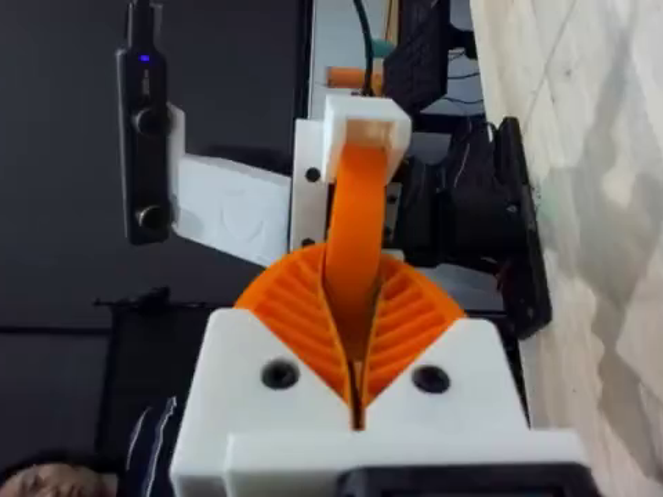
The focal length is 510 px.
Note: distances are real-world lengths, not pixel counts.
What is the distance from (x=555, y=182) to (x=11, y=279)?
239.9 centimetres

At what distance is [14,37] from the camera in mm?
2385

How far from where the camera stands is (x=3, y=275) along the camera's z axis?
221.4 centimetres

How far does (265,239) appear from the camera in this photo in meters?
0.338

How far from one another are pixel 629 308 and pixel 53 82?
2.653 meters

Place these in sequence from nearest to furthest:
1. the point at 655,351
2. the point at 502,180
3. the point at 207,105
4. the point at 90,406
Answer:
the point at 655,351 < the point at 502,180 < the point at 90,406 < the point at 207,105

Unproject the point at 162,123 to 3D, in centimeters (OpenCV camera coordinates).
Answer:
(-11.7, -8.7, 35.0)

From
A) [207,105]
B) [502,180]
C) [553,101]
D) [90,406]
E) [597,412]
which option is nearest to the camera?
[597,412]

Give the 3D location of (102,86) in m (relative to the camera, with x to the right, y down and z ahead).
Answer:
(-1.063, -0.757, 2.363)

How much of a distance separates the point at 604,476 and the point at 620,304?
0.375ft

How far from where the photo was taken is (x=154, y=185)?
1.174 feet

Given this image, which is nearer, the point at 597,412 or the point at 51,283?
the point at 597,412

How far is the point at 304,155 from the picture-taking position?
29.6cm

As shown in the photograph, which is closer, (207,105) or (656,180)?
(656,180)

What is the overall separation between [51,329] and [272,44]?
1621 millimetres

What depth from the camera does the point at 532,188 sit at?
441 millimetres

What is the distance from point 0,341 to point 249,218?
2.288 meters

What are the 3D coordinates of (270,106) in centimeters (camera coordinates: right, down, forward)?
(-28.8, -66.6, 237.1)

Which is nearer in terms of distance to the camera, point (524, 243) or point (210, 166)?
point (210, 166)

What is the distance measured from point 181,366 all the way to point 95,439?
0.441 metres

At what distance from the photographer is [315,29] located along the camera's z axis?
2501 mm

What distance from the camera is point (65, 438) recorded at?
205.9 centimetres

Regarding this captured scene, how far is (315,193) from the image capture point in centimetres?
29.9
